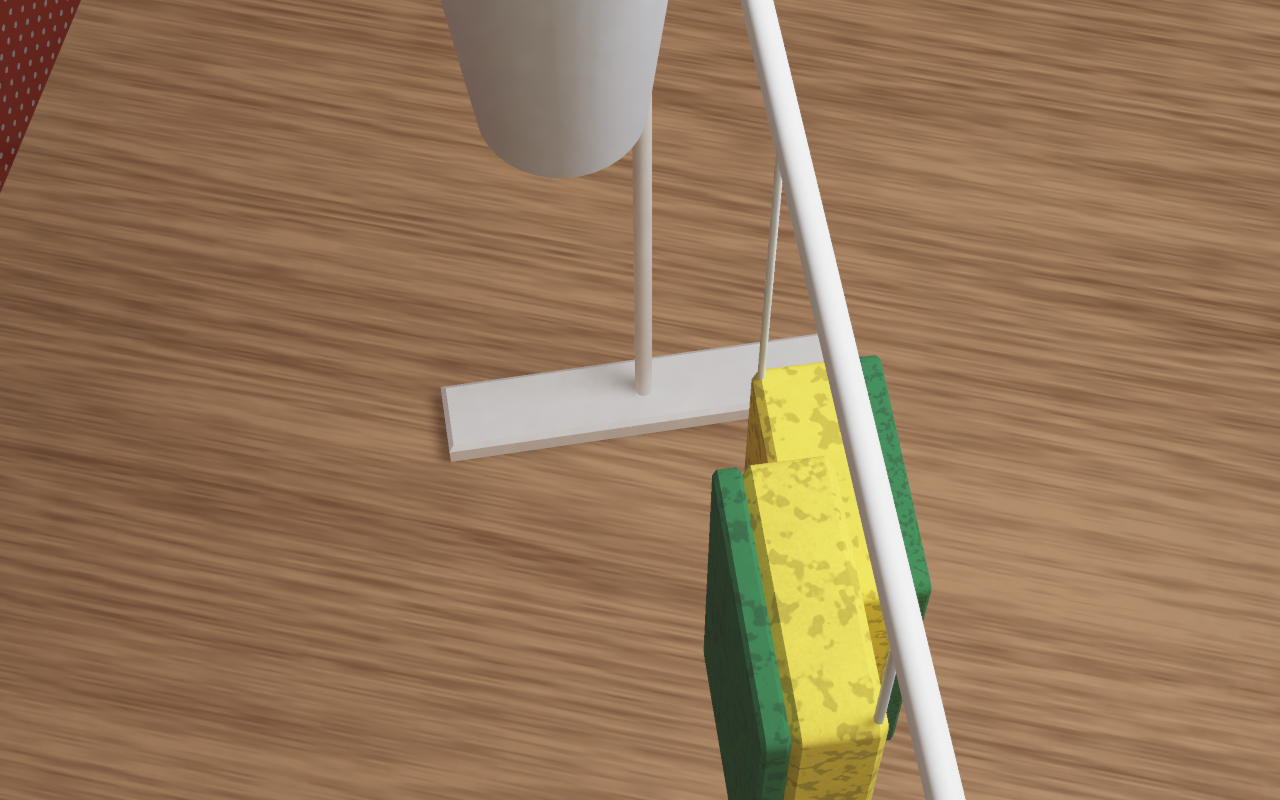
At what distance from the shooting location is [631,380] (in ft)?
3.00

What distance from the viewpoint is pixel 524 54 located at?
1.814 feet

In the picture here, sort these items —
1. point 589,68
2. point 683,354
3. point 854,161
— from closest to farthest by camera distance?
point 589,68 < point 683,354 < point 854,161

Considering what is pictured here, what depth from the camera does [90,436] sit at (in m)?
0.92

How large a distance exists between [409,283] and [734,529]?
1.669 ft

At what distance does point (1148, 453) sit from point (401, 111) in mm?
350

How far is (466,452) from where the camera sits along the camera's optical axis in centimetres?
90.5

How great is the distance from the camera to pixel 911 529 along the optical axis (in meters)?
0.53

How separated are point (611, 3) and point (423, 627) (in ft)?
1.29

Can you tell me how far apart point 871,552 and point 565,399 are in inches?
20.17

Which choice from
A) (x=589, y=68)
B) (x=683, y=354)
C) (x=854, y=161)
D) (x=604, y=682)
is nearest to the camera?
(x=589, y=68)

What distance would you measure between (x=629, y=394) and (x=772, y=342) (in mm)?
63

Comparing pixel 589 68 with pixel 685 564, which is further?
pixel 685 564

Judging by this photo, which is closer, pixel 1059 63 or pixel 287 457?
pixel 287 457

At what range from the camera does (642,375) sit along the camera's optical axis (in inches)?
35.36

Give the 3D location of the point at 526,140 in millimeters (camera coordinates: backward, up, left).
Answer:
(-593, 67, 29)

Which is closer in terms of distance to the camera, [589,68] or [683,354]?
[589,68]

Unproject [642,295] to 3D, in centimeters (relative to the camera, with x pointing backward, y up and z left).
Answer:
(-84.6, 3.9, -0.1)

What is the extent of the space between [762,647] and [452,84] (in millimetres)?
593

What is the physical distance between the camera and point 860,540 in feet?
1.72

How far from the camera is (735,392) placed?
913 millimetres

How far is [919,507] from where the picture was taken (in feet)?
2.96

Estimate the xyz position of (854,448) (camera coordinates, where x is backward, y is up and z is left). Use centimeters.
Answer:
(-41.4, -0.9, -3.9)
